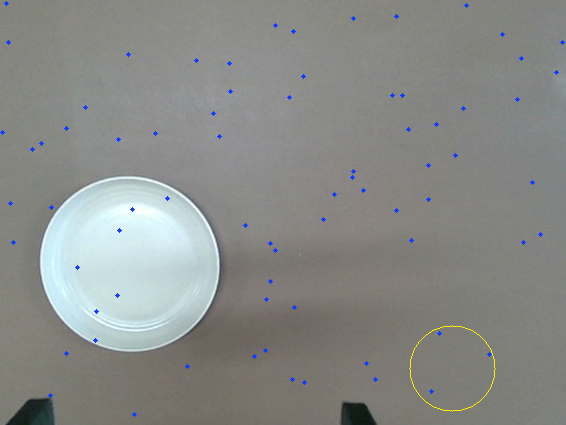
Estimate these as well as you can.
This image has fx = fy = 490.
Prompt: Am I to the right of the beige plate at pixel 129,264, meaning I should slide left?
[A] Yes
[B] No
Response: A

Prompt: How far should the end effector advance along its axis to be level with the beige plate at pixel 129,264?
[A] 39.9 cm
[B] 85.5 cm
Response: A

